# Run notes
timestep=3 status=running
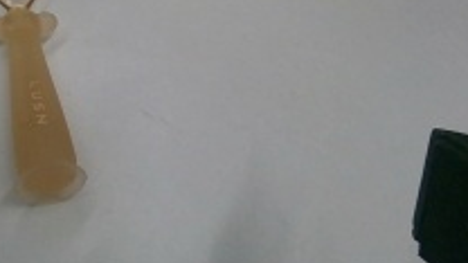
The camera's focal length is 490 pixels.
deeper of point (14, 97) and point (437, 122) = point (437, 122)
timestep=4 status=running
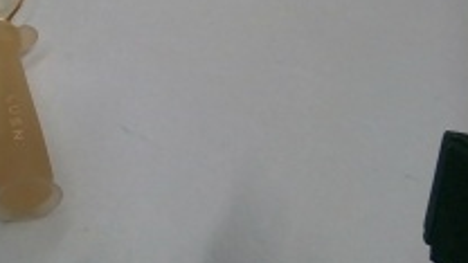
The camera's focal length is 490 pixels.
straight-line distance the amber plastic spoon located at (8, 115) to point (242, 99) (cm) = 9.5
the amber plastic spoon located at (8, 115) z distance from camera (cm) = 14.2
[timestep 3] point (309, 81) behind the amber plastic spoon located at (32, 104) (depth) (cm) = 6.9
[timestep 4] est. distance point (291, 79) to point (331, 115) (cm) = 2.3
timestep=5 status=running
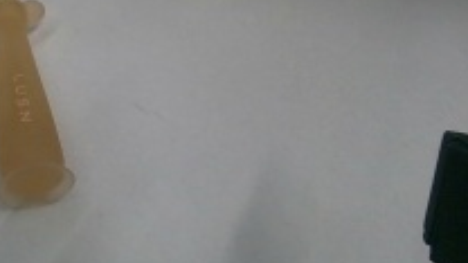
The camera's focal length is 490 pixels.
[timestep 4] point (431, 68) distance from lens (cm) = 26.1
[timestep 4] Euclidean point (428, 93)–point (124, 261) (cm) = 16.8
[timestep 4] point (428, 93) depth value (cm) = 24.6
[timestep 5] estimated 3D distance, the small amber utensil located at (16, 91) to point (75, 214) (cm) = 4.0
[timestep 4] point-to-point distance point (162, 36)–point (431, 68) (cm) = 13.5
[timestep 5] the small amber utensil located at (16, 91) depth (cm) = 13.5
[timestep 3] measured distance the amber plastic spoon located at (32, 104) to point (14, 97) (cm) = 0.9
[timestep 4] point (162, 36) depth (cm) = 21.4
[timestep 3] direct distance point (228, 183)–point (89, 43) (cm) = 8.1
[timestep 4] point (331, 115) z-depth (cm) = 21.5
